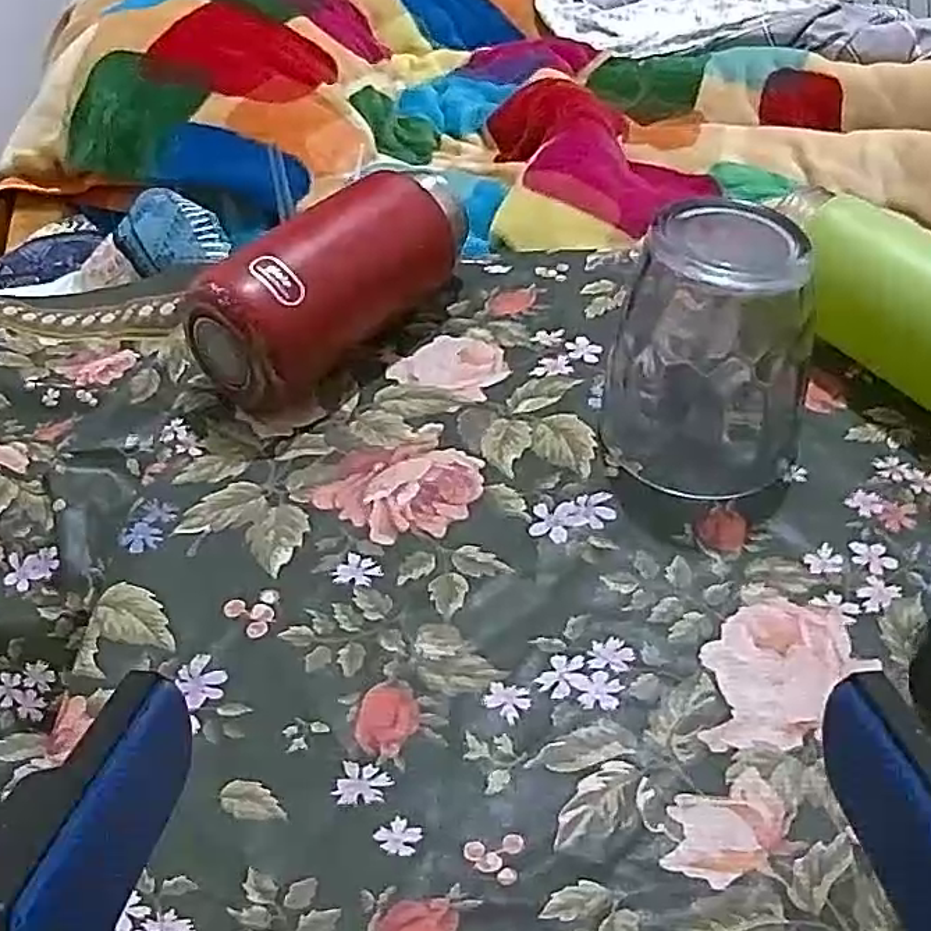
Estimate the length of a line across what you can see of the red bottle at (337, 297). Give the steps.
Physical size ≈ 5.5 cm
Edge pixels: (290, 218), (364, 341)
Size in pixels = sqrt((364 - 290)^2 + (341 - 218)^2) = 144 px
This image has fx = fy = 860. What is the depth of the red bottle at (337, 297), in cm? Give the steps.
Distance from the camera = focal length * physical size / size in pixels = 860 * 5.5 / 144 = 32.8 cm
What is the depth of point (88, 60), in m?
0.68
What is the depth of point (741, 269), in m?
0.24
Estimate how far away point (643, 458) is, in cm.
28.1
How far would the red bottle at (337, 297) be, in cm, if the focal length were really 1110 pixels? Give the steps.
Distance from the camera = focal length * physical size / size in pixels = 1110 * 5.5 / 144 = 42.4 cm
